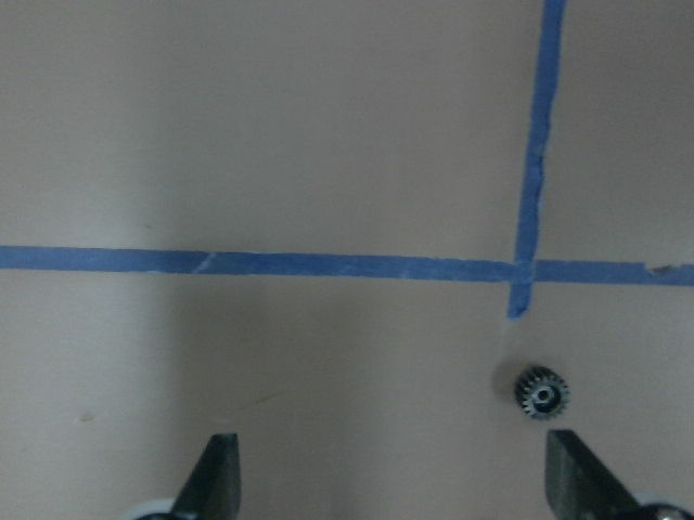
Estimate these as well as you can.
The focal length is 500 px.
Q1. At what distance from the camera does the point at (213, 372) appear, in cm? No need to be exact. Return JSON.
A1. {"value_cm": 23}

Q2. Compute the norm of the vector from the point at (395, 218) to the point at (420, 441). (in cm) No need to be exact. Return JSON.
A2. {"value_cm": 10}

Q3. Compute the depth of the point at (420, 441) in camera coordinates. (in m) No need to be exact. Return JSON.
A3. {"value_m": 0.23}

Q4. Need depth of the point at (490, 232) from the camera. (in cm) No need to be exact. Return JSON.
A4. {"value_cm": 22}

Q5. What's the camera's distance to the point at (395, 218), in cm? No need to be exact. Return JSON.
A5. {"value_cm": 22}

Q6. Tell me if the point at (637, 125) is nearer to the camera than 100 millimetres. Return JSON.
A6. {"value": false}

